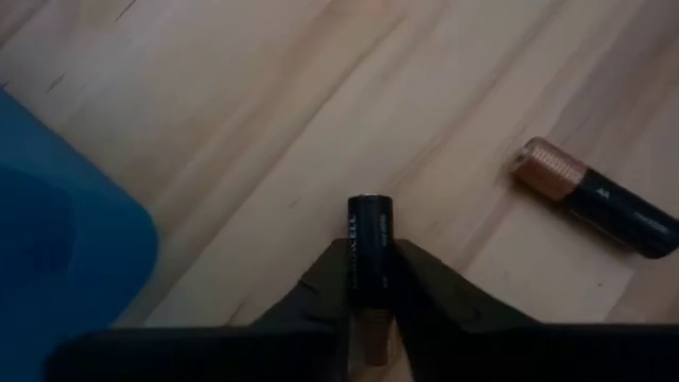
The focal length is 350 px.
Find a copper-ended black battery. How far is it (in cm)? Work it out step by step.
Position in the image: (594, 198)
Opposite edges: (584, 221), (609, 180)
Apparent span = sqrt((609 - 584)^2 + (221 - 180)^2) = 48 px
Actual span ≈ 1.3 cm
Depth = focal length * actual span / apparent span = 350 * 1.3 / 48 = 9.5 cm
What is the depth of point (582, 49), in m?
0.112
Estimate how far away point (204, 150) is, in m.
0.110
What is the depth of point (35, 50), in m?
0.119
